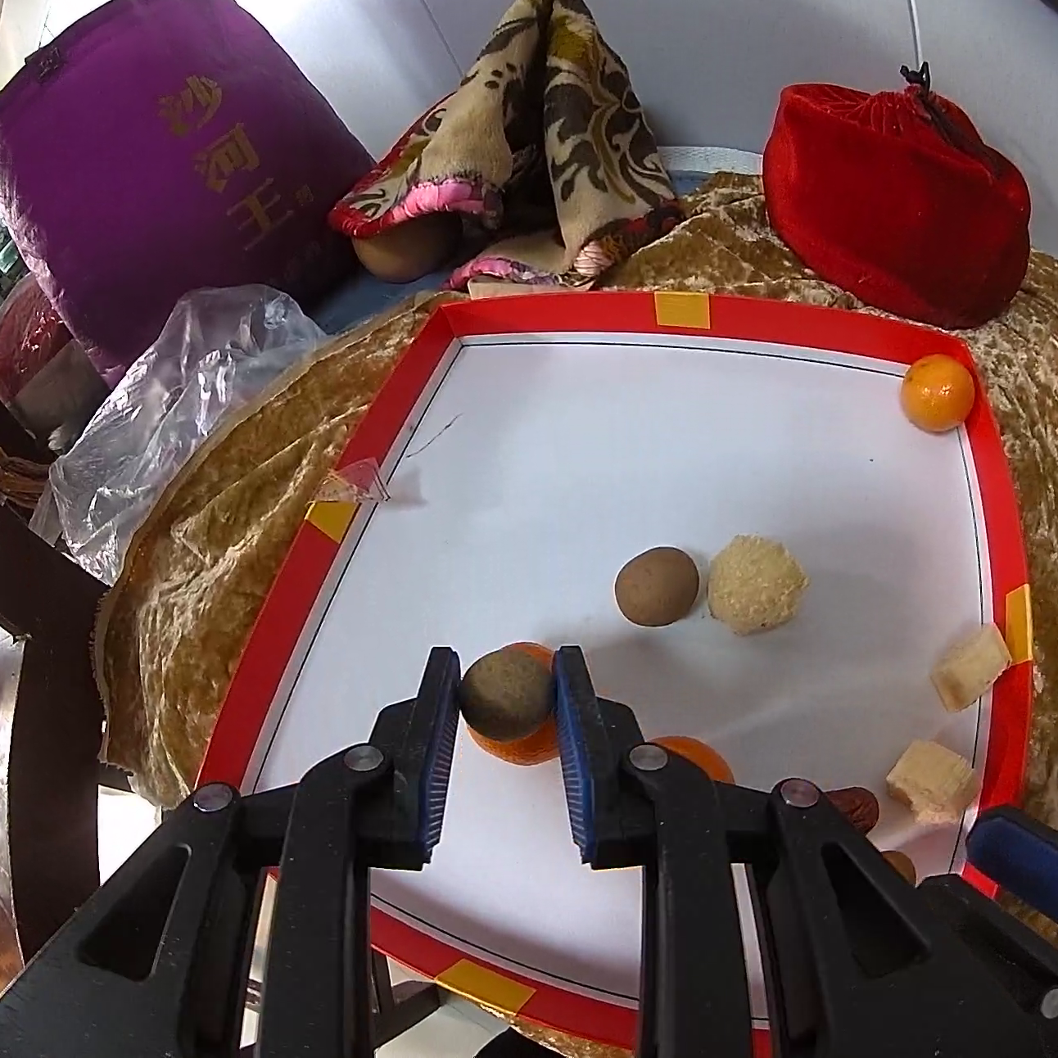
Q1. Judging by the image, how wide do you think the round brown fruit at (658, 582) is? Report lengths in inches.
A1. 1.0 inches

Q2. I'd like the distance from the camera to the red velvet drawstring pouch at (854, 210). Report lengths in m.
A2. 0.160 metres

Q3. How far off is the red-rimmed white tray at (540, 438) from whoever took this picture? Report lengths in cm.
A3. 21.0 centimetres

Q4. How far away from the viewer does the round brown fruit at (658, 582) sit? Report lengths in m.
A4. 0.143 metres

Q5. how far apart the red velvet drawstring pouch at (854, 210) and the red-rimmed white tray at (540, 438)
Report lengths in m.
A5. 0.196 metres

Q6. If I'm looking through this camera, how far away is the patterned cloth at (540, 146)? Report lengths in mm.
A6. 215 millimetres

